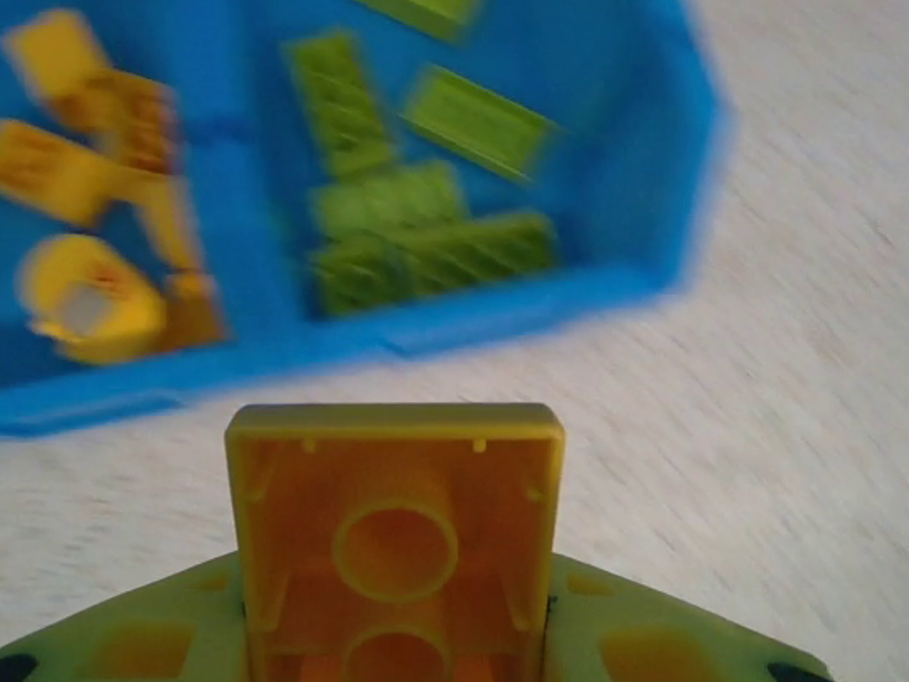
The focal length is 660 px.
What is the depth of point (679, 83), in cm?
19.9
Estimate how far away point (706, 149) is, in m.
0.198
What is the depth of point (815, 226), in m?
0.302
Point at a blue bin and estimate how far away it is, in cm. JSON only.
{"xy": [581, 36], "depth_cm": 26.2}
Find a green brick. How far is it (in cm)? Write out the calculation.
Pixel: (450, 111)
Edge pixels: (414, 92), (538, 154)
Span in the image = √((538 − 414)² + (154 − 92)²) = 139 px
Physical span ≈ 6.4 cm
Distance from the camera = focal length × physical span / span in the image = 660 × 6.4 / 139 = 30.4 cm
